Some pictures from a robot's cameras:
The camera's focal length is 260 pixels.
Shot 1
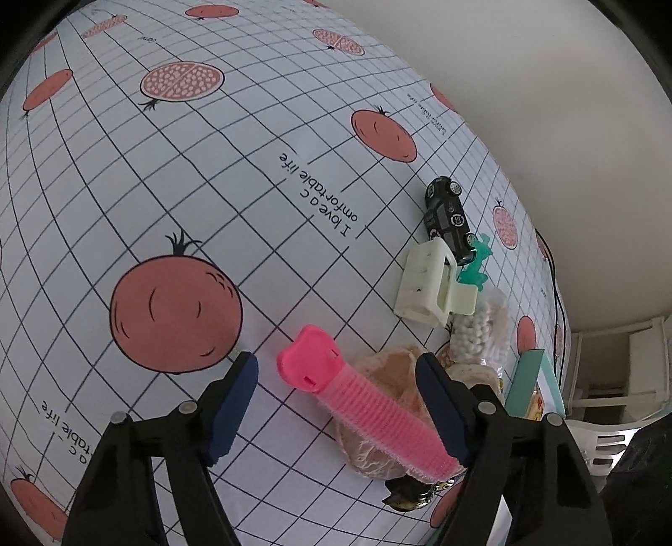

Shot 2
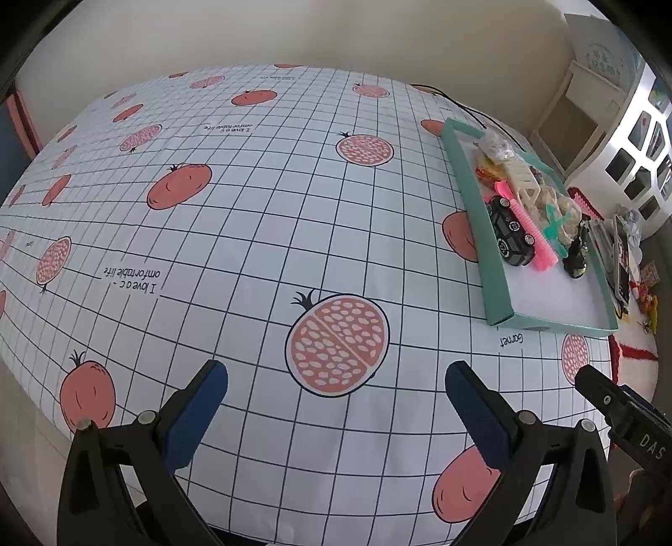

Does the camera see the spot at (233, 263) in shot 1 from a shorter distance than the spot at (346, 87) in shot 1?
yes
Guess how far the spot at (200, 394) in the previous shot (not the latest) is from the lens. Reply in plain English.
Close to 0.098 m.
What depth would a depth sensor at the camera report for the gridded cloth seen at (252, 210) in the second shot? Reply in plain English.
0.183 m or so.
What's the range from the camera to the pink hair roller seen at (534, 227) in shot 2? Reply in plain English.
Close to 0.191 m.
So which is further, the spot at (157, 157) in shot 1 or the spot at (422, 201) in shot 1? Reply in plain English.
It's the spot at (422, 201) in shot 1.
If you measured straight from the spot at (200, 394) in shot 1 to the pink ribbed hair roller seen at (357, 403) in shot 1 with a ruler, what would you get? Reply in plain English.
It comes to 0.070 m.
